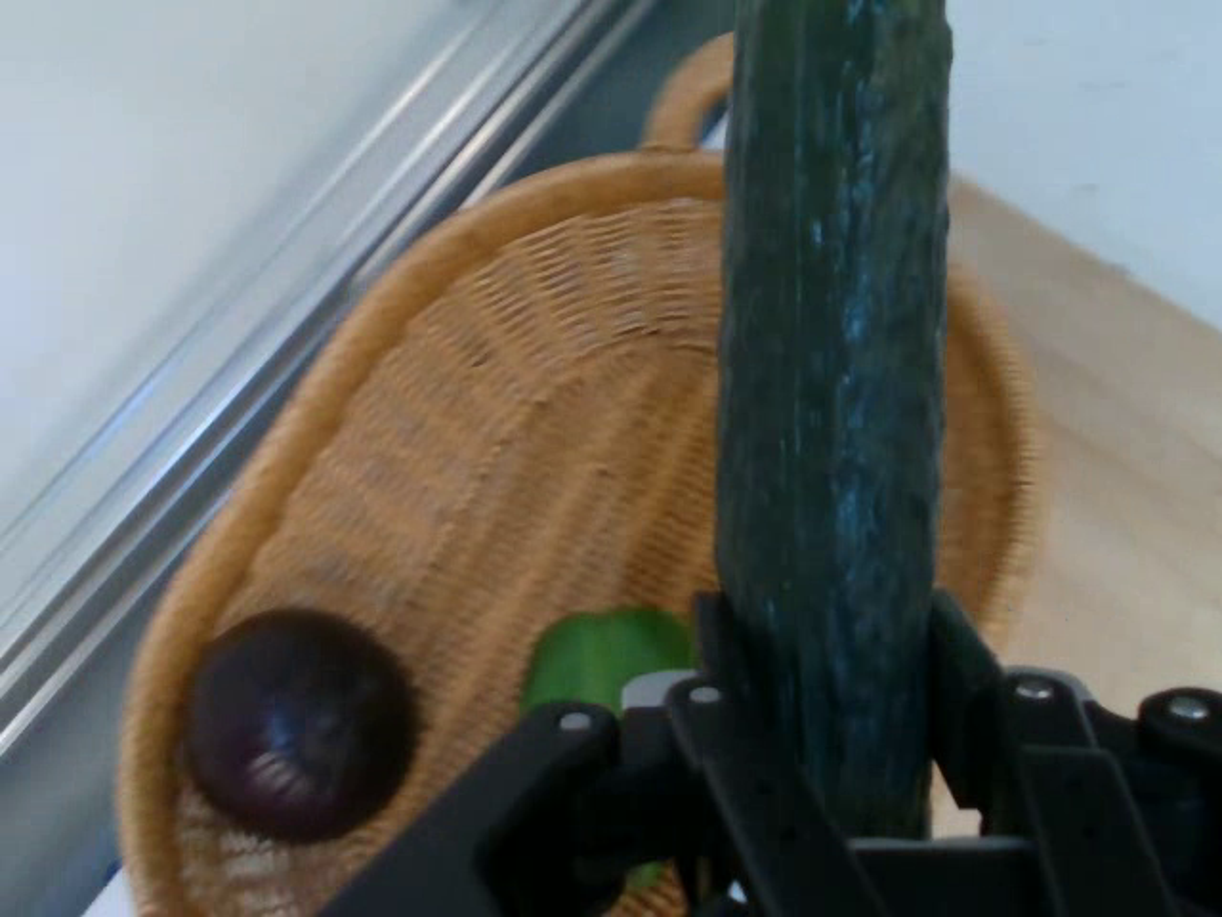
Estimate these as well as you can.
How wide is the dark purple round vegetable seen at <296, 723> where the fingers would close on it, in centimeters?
That'd be about 7.7 centimeters.
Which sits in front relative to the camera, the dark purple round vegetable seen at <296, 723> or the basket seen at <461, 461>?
the dark purple round vegetable
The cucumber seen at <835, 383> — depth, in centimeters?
It's about 15.7 centimeters away.
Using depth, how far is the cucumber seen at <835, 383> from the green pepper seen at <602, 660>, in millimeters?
My estimate is 241 millimeters.
